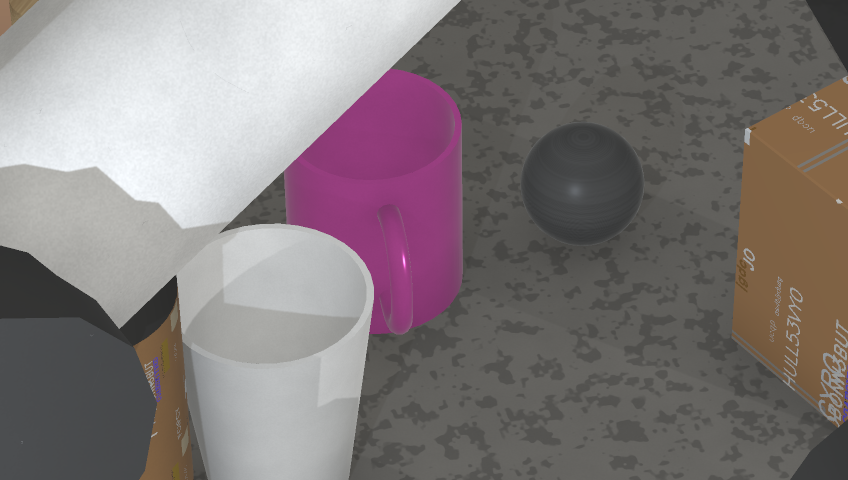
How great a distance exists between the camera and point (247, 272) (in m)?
1.47

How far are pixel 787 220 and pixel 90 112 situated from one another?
2.249ft

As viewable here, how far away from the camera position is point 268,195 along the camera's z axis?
1.64 m

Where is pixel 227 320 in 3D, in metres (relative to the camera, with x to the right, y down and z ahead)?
(-0.085, 0.035, 1.481)

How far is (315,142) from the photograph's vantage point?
1576mm

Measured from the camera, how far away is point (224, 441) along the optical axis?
1.44m

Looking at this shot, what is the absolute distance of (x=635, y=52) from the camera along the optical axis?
5.622 ft

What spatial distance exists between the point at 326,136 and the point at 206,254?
0.467ft

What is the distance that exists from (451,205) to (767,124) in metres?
0.15

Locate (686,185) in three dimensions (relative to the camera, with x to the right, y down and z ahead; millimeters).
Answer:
(125, -26, 1639)

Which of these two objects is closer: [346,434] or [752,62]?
[346,434]

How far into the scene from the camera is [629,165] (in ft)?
5.18

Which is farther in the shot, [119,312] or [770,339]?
[770,339]

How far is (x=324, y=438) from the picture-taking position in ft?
4.74

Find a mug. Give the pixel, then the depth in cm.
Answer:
[395, 211], 151.0 cm

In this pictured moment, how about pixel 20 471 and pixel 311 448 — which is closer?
pixel 20 471

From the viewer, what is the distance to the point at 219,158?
2.782 feet

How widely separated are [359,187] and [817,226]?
0.20m
